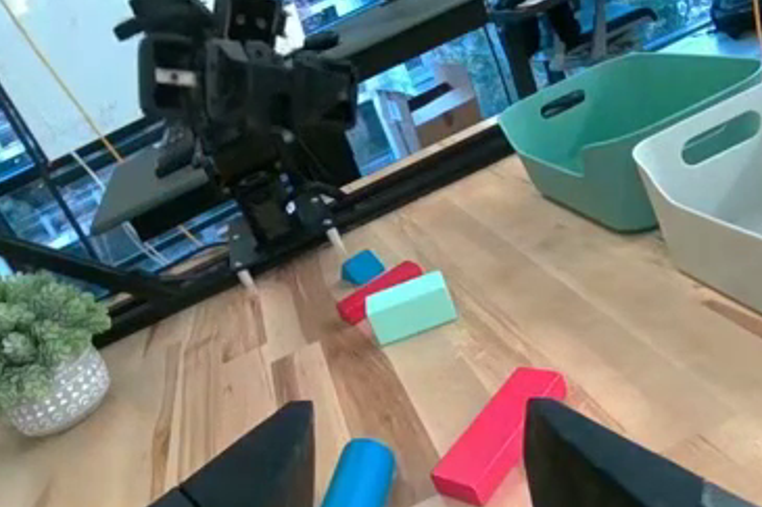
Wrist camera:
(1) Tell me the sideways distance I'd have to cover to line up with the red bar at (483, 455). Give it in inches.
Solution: Estimate: 1.9 inches right.
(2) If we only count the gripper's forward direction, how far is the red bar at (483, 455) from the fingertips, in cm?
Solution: About 20.0 centimeters along the axis.
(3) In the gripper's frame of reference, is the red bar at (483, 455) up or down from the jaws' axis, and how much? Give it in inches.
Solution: It's 5.2 inches down in the gripper's frame.
